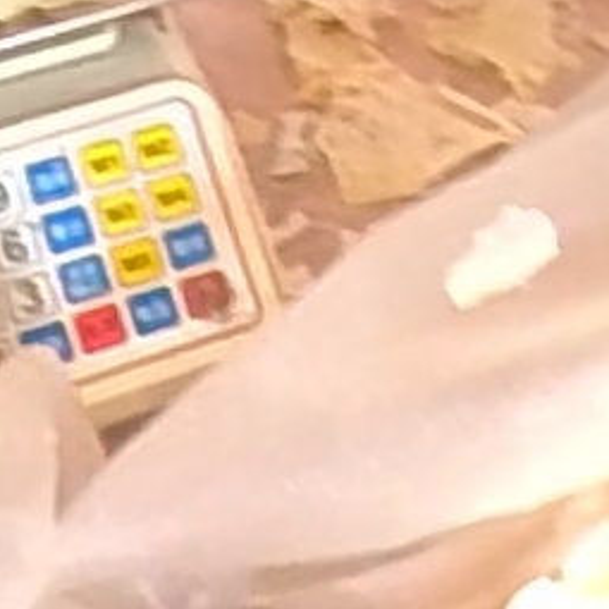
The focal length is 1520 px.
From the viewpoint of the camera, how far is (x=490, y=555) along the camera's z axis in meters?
0.42

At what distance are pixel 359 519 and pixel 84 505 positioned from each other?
6.9 centimetres

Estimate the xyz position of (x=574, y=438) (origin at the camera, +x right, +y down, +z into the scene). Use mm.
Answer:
(67, 33, 378)

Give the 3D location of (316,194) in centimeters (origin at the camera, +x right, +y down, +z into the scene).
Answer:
(0.5, -4.3, 58.8)

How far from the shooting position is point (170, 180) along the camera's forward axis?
0.50m

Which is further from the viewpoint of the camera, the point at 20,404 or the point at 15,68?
the point at 15,68

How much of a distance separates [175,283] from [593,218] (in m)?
0.15

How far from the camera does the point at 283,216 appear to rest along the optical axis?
0.58 m

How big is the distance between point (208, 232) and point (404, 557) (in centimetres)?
13.6

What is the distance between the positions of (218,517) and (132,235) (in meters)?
0.14

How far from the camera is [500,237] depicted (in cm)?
40.1

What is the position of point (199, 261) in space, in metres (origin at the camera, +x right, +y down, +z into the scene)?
(-0.035, -0.014, 0.504)

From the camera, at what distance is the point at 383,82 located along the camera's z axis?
616mm

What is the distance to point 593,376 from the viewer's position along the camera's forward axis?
0.36 m

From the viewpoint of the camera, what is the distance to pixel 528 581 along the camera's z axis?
0.41 meters

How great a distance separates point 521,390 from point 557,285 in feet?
0.12

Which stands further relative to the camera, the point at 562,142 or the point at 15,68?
the point at 15,68

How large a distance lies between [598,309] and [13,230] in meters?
0.20

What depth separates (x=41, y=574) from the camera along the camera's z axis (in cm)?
38.7

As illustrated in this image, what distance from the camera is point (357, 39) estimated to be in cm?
62.8
